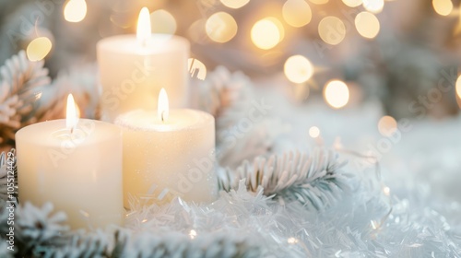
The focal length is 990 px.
What's the span of the evergreen sprig at column 292, row 177 along its longest direction? I need it in inches. Answer: 3.6 in
the evergreen sprig at column 292, row 177 how wide
I need it in inches. Answer: 1.3 in
Measure the width of the burning candle at column 73, row 169 from the image. I need it in inches. Answer: 2.9 in
Can you estimate how long the candle flame at column 144, row 27 is? I need it in inches. Answer: 1.2 in
Can you tell me which is farther away, the candle flame at column 144, row 27 or the burning candle at column 73, row 169? Answer: the candle flame
